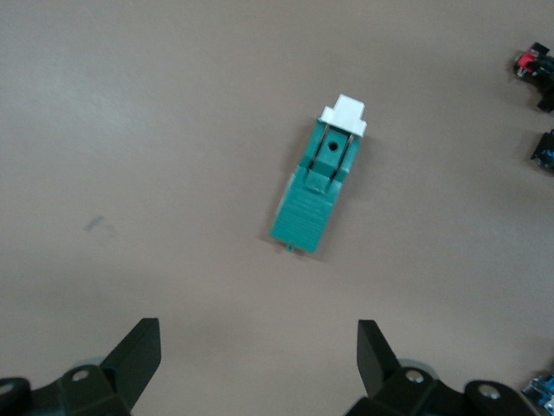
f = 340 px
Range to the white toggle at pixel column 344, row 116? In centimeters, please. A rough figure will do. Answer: 28 cm
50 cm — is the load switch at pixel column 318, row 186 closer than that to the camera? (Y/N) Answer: Y
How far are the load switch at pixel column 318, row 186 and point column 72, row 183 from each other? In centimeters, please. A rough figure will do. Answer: 23 cm
